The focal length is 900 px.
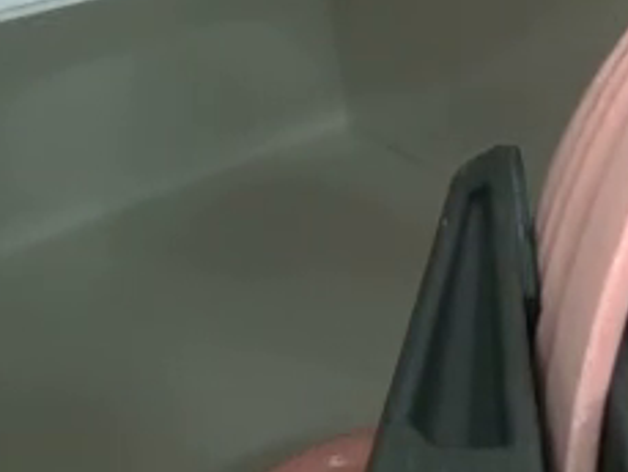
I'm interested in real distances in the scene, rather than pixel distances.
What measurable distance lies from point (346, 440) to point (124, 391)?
0.151 meters

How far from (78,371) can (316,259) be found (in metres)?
0.159

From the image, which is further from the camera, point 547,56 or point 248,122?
point 248,122

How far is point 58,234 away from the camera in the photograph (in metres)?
0.628

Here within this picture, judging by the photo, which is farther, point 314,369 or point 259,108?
point 259,108

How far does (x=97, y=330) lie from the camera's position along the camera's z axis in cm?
54.9

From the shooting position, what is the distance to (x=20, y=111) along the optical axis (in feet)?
1.913

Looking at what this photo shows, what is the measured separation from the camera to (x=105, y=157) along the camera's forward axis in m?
0.628

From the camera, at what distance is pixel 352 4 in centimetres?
63.0

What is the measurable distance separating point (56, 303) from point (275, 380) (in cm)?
15.5

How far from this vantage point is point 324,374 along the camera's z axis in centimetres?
50.1

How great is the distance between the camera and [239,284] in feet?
1.891

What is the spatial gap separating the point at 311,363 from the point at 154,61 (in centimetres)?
23.5

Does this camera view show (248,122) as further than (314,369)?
Yes

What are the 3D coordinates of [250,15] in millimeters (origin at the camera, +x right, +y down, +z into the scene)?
(-40, -150, 629)

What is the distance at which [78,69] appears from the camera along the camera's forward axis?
589mm

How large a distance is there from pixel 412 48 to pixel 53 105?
0.228 meters

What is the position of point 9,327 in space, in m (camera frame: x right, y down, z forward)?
(-0.171, 0.053, 0.557)

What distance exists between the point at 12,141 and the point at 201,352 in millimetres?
182

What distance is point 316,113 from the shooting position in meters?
0.698

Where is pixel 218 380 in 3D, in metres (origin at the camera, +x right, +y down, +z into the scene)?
(-0.049, 0.079, 0.507)
